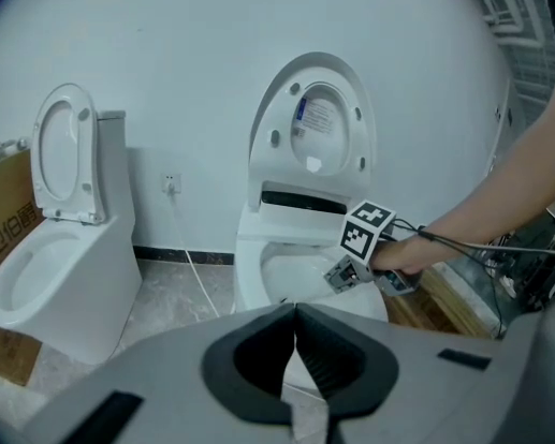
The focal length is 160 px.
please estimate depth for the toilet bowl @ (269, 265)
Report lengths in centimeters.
53.1 cm

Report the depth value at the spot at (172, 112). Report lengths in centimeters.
46.3 cm

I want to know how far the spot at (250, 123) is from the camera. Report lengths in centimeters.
53.3 cm

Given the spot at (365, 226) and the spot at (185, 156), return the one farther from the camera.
the spot at (185, 156)

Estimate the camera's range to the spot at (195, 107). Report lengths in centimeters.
47.4 cm

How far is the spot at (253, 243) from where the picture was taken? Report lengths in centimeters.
44.5 cm

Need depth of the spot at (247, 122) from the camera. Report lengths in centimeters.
52.9 cm

